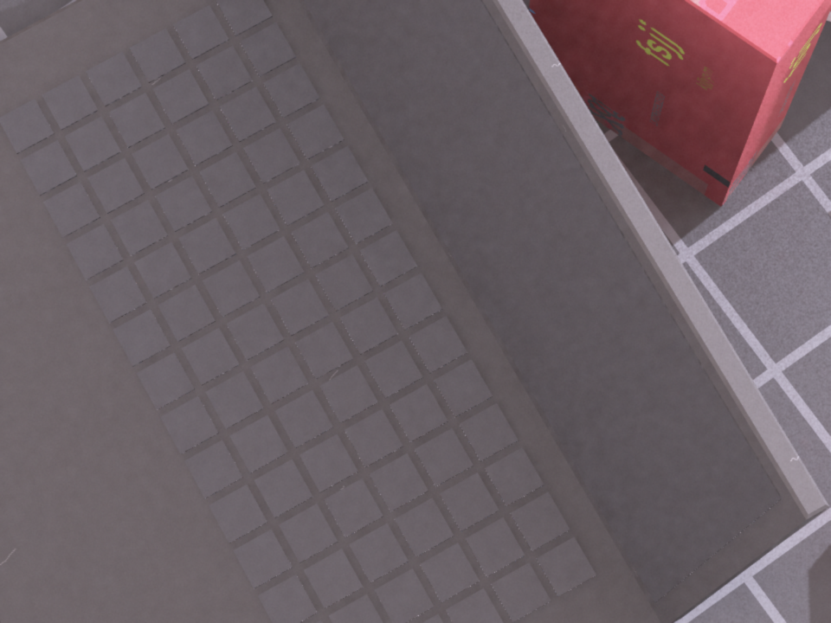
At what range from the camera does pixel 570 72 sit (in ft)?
2.841

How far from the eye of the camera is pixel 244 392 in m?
0.865

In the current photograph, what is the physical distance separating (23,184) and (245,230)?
0.285 feet

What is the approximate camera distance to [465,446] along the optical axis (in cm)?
85.9

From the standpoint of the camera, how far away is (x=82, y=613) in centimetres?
85.0

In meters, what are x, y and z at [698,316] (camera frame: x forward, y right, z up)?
(0.671, 0.082, -0.001)

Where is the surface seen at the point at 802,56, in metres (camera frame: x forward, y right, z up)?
(0.785, 0.131, 0.086)

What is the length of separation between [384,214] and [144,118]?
9.9 cm

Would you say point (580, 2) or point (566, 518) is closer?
point (580, 2)

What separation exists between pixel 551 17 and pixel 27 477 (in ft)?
0.839

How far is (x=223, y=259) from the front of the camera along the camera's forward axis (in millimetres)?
876

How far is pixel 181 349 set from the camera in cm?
87.0

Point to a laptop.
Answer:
(351, 332)

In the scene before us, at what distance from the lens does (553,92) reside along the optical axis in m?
0.687

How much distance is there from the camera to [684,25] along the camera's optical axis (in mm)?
746

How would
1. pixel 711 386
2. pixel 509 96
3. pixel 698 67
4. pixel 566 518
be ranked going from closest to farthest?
pixel 711 386
pixel 509 96
pixel 698 67
pixel 566 518

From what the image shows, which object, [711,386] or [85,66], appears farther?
[85,66]

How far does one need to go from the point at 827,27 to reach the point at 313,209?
212mm
